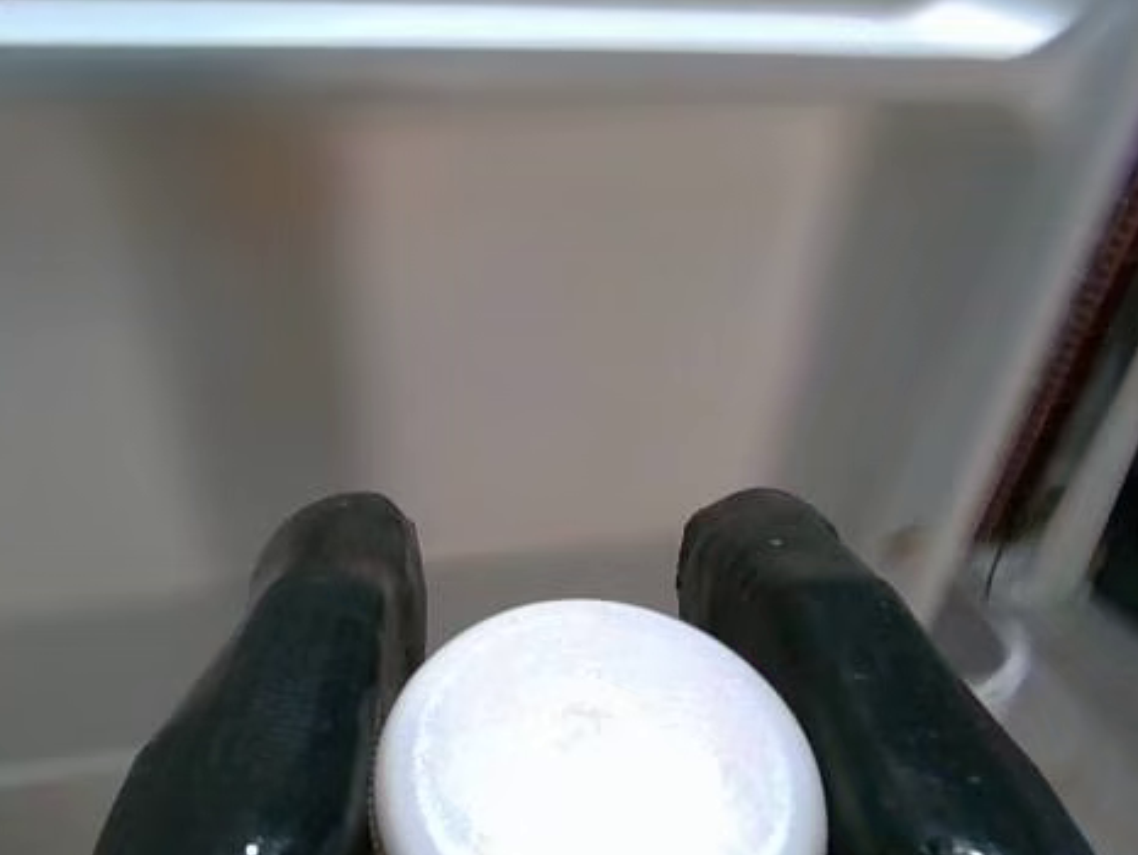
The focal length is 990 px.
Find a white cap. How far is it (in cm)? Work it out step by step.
Location: (599, 800)
Edges: (377, 834), (826, 834)
Span in pixels = 826 - 377 = 449 px
Real span ~ 2.7 cm
Depth = focal length * real span / span in pixels = 990 * 2.7 / 449 = 6.0 cm
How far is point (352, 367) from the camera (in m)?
0.28
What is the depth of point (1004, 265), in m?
0.27
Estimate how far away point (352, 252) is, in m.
0.26
